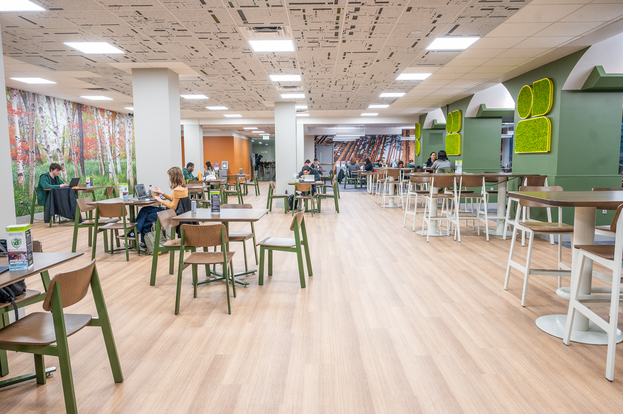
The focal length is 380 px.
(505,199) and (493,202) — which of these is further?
(493,202)

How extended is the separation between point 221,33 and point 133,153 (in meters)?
10.9

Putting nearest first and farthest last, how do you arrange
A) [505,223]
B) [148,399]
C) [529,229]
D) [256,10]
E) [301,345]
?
[148,399] < [301,345] < [529,229] < [256,10] < [505,223]

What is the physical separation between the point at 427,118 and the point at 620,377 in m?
12.8

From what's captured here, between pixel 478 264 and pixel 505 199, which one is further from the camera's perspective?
pixel 505 199

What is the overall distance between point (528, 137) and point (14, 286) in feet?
25.3

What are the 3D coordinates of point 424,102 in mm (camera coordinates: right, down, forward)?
(3390, -3145, 11297)

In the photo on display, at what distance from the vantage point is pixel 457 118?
10773mm

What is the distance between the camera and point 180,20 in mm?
4387

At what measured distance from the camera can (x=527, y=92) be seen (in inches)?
279

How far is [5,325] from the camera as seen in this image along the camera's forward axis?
2072 mm

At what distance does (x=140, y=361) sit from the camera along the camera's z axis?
2449 millimetres

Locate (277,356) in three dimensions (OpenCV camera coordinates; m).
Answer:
(-0.23, 1.00, 2.50)

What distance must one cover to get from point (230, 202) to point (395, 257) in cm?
868

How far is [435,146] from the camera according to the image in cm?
1431

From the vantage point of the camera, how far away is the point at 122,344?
2688mm

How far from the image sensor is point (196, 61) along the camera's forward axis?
6.22m

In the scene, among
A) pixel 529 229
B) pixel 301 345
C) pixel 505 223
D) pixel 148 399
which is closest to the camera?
pixel 148 399

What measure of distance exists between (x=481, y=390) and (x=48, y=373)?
2.56m

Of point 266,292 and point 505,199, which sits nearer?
point 266,292

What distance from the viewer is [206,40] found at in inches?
202

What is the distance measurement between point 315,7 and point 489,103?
7401 millimetres

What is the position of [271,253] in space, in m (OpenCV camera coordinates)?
(-0.45, 0.52, 4.24)
